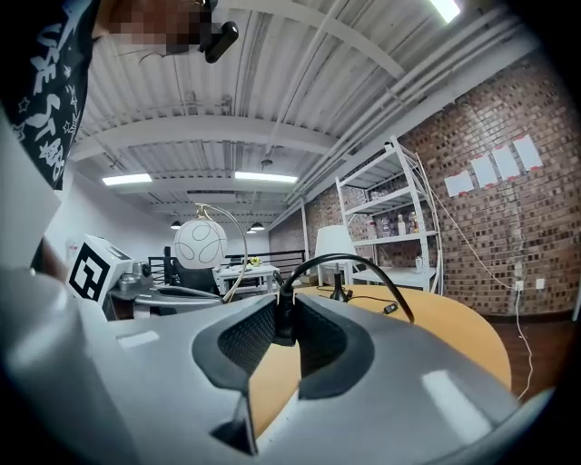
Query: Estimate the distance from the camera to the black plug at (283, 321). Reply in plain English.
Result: The camera is 0.10 metres from the black plug at (283, 321).
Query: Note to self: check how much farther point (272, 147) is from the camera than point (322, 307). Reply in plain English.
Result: I'd say 2.02 metres.
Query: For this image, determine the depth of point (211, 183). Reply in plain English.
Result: The camera is 2.75 metres from point (211, 183).
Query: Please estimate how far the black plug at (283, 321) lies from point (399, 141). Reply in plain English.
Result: The distance is about 2.11 metres.
